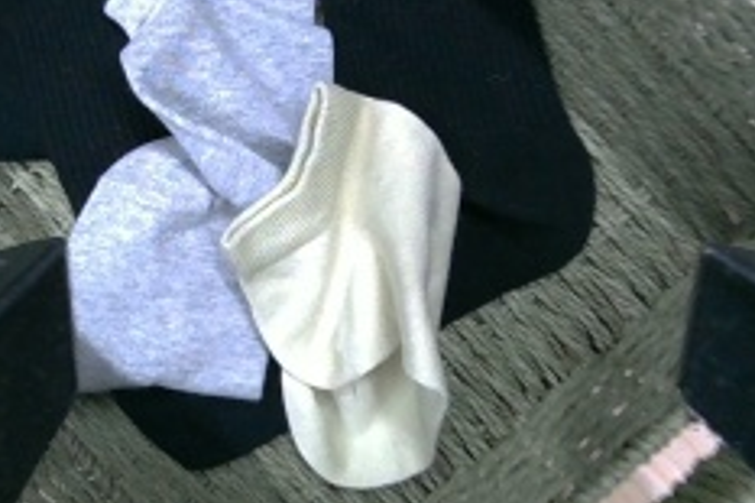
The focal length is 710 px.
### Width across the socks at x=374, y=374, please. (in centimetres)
6.6 cm wide.

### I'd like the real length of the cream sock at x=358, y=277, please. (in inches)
5.0 in end to end.

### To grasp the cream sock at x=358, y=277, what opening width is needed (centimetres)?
6.7 cm or so.

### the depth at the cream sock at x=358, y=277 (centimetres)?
22.3 cm, roughly.

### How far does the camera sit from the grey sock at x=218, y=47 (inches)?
9.0 in from the camera.

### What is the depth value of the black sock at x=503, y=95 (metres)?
Depth: 0.243 m.

